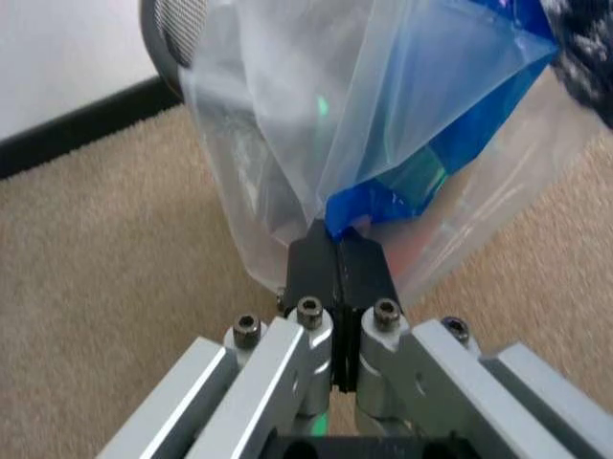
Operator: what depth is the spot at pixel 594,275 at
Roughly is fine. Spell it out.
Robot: Thirty-four centimetres
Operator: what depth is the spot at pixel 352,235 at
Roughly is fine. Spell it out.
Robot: Thirteen centimetres
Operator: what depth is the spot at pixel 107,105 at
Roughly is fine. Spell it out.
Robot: Fifty-one centimetres
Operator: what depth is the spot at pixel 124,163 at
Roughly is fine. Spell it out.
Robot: Fifty-one centimetres
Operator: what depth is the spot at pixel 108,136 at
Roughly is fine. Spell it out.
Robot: Fifty-four centimetres
